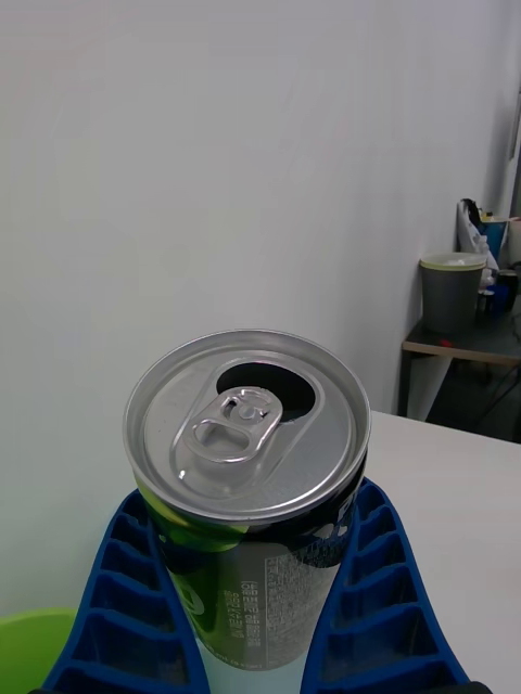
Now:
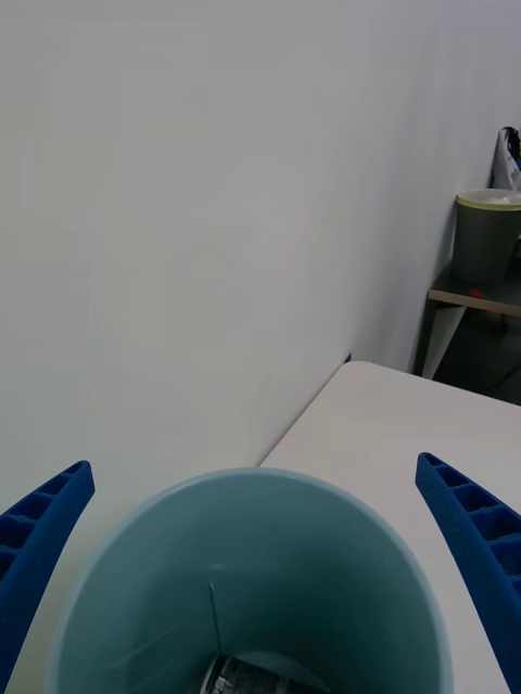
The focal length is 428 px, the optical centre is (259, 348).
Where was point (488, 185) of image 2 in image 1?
[455, 249]
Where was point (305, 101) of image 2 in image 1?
[266, 207]
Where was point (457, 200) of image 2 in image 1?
[420, 263]
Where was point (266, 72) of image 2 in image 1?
[234, 193]
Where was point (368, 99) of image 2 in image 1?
[319, 198]
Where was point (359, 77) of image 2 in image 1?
[309, 184]
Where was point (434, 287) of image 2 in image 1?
[408, 340]
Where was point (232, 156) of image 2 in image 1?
[213, 250]
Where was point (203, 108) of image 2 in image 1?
[191, 222]
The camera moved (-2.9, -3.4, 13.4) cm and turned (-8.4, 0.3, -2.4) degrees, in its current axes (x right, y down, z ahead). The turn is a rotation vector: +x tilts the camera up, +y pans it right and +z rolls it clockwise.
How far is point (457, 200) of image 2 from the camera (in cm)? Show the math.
Same point in image 1: (420, 263)
Lens distortion: small
Without the rotation = (420, 263) rotated by (8.4, -0.3, 2.4) degrees = (429, 203)
Parallax in x = 429 - 457 = -28 px
Pixels from centre = 429 - 259 = 170 px
Depth = (focal length * move right - pixels from centre * move ahead) / parallax = (428 * (-2.9) - 170 * 13.4) / (-28) = (-1241.2 - 2278) / (-28) = -3519.2 / (-28) = 125.7 cm
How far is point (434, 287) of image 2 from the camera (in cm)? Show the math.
Same point in image 1: (408, 340)
Lens distortion: small
Without the rotation = (408, 340) rotated by (8.4, -0.3, 2.4) degrees = (409, 283)
Parallax in x = 409 - 434 = -25 px
Pixels from centre = 409 - 259 = 150 px
Depth = (focal length * move right - pixels from centre * move ahead) / parallax = (428 * (-2.9) - 150 * 13.4) / (-25) = (-1241.2 - 2010) / (-25) = -3251.2 / (-25) = 130.0 cm
